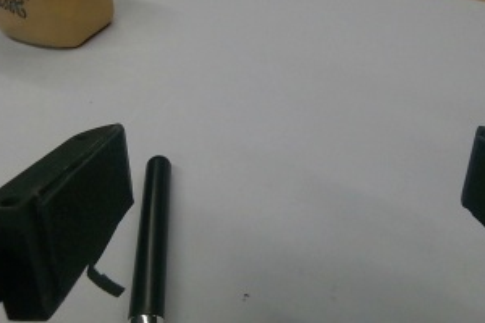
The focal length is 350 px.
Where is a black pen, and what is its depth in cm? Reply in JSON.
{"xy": [147, 294], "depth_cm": 12.0}
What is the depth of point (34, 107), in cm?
20.5
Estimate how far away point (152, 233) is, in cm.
13.7
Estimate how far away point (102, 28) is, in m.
0.272
